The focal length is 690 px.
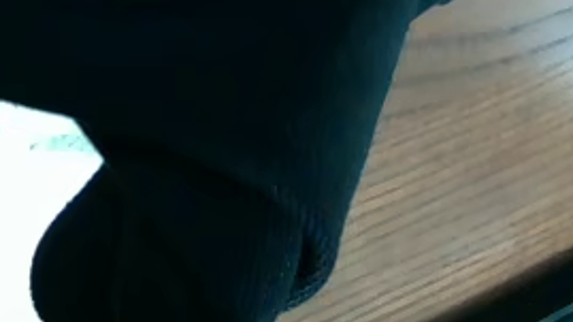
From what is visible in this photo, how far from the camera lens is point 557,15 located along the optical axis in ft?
0.872

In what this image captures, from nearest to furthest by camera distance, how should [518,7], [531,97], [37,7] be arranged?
1. [37,7]
2. [518,7]
3. [531,97]

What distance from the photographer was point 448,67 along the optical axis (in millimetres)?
247

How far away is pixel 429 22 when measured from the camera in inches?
9.22

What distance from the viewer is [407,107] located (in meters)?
0.245

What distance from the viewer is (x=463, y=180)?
0.907 feet

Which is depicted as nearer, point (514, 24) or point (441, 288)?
point (514, 24)

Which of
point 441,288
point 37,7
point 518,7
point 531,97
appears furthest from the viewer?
point 441,288

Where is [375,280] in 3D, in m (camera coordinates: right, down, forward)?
(0.033, 0.046, 0.275)

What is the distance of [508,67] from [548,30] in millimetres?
21

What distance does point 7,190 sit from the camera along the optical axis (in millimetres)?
180

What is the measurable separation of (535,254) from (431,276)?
0.202 ft

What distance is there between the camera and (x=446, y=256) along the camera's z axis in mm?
291

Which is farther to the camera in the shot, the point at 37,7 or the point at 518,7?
the point at 518,7

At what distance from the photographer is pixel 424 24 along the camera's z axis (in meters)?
0.234

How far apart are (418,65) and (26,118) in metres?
0.131

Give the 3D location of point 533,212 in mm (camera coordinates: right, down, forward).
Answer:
(104, 22, 309)

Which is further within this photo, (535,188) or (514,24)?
(535,188)

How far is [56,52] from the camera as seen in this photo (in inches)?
5.59

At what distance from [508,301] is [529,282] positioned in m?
0.016

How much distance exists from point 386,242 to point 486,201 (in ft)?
0.161

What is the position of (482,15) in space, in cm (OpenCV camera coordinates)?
(6.6, -5.0, 24.6)
